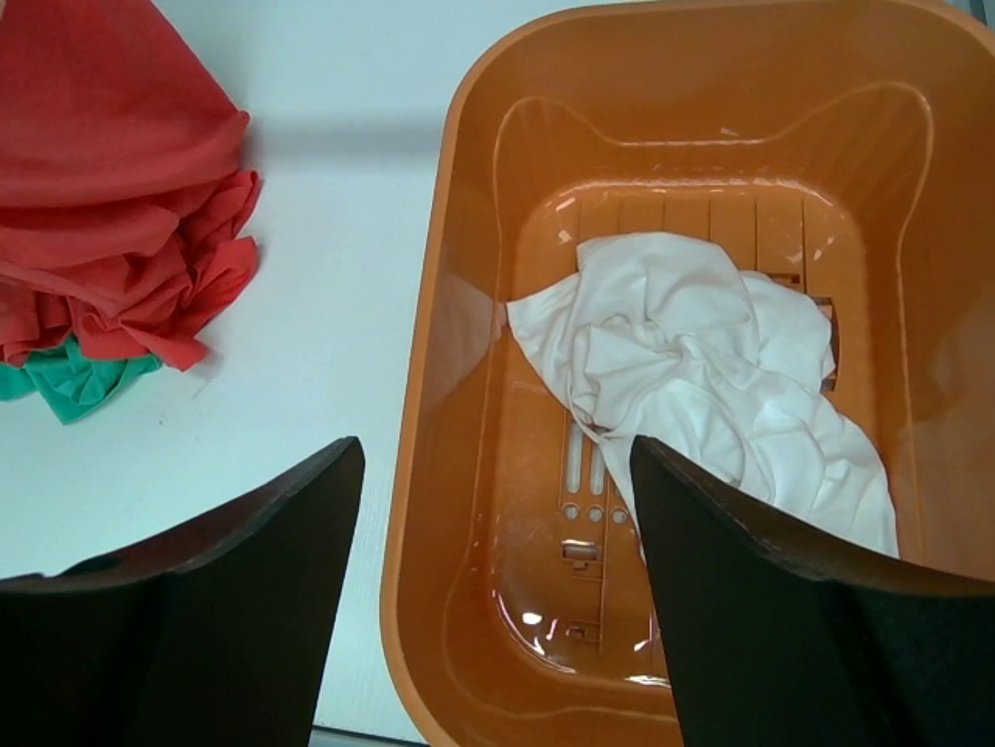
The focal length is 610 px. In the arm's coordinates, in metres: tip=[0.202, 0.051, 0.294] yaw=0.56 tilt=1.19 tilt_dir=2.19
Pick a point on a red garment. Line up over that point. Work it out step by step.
Red garment: at (126, 195)
Going straight down, the gripper lands at: (565, 527)
Error right in the picture ≈ -0.297 m
Error up in the picture ≈ 0.227 m
Picture right, in the arm's axes = (cos(yaw), sin(yaw)) = (cos(0.56), sin(0.56)) = (0.847, 0.531)
Picture up, in the arm's axes = (-sin(yaw), cos(yaw)) = (-0.531, 0.847)
Move = error right · picture right + error up · picture up = -0.297 · (0.847, 0.531) + 0.227 · (-0.531, 0.847) = (-0.372, 0.035) m
Goal = tip + move = (0.202, 0.051) + (-0.372, 0.035) = (-0.170, 0.086) m
Distance to move = √((-0.372)² + 0.035²) = 0.374 m
Lined up to begin with (within 0.02 m)? 0.374 ≥ 0.02, so no
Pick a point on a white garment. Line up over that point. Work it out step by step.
White garment: at (672, 346)
Going straight down, the gripper lands at: (565, 527)
Error right in the picture ≈ 0.076 m
Error up in the picture ≈ 0.112 m
Picture right, in the arm's axes = (cos(yaw), sin(yaw)) = (cos(0.56), sin(0.56)) = (0.847, 0.531)
Picture up, in the arm's axes = (-sin(yaw), cos(yaw)) = (-0.531, 0.847)
Move = error right · picture right + error up · picture up = 0.076 · (0.847, 0.531) + 0.112 · (-0.531, 0.847) = (0.005, 0.135) m
Goal = tip + move = (0.202, 0.051) + (0.005, 0.135) = (0.207, 0.186) m
Distance to move = √(0.005² + 0.135²) = 0.135 m
Lined up to begin with (within 0.02 m)? 0.135 ≥ 0.02, so no
